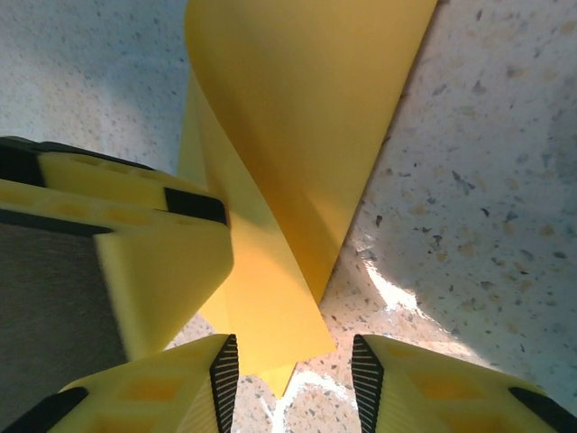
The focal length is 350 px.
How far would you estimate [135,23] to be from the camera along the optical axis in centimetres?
17.0

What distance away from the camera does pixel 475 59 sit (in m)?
0.082

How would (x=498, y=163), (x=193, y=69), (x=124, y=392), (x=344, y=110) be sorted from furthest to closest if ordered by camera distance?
(x=193, y=69) → (x=344, y=110) → (x=498, y=163) → (x=124, y=392)

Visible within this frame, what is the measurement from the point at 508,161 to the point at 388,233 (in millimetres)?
37

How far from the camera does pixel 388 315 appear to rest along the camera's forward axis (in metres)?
0.111

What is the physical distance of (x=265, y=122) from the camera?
12.6 centimetres

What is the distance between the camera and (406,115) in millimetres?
95

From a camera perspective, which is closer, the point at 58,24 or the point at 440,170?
the point at 440,170

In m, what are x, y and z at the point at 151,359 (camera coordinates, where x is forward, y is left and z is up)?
(0.073, 0.029, -0.029)

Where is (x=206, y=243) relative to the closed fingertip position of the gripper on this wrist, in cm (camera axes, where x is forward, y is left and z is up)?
(0.1, 2.4, 2.8)

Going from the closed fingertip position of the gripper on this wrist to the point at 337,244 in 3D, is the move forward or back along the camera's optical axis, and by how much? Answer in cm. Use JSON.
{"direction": "forward", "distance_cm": 2.4}

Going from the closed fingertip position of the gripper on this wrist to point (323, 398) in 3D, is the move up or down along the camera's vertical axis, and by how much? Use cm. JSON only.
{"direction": "down", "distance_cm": 3.4}

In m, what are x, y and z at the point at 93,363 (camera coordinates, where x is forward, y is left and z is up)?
(0.078, 0.044, -0.032)

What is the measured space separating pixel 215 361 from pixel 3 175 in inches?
3.62

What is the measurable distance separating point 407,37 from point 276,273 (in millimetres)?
85

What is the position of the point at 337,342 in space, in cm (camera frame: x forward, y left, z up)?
(12.6, -1.7, -4.4)

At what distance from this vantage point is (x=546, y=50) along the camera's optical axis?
2.90 inches

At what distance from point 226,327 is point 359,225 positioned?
0.089m

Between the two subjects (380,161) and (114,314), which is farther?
(380,161)

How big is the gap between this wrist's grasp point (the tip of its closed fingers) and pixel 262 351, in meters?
0.056

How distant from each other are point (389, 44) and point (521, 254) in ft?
0.206

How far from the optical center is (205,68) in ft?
0.453

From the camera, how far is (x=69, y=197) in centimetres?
8.5

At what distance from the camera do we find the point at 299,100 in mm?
115

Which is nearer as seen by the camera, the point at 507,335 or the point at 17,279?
the point at 17,279

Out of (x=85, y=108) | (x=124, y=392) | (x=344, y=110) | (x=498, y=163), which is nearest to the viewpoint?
(x=124, y=392)
